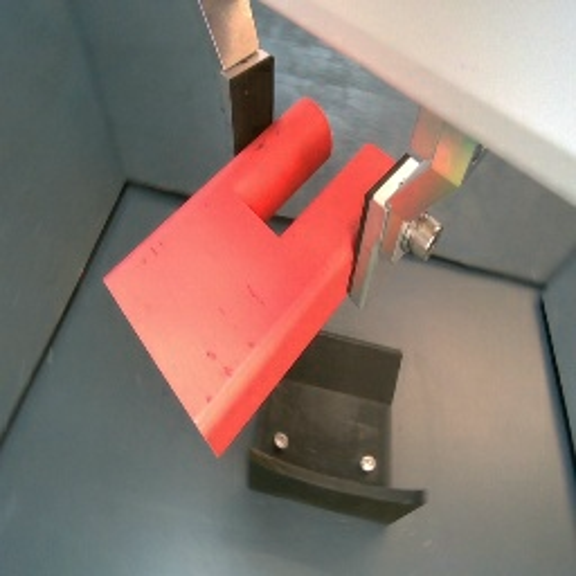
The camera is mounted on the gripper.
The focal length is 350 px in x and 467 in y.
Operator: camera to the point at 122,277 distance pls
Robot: 126 mm.
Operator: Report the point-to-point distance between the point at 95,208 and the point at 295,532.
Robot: 321 mm.
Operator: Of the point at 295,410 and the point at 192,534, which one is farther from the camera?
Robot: The point at 295,410.
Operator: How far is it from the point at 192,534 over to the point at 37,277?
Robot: 227 mm.
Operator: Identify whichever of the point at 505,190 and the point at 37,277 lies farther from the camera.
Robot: The point at 505,190.
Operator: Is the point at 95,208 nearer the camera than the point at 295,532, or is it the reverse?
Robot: The point at 295,532.
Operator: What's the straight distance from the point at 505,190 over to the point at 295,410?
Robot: 300 mm.
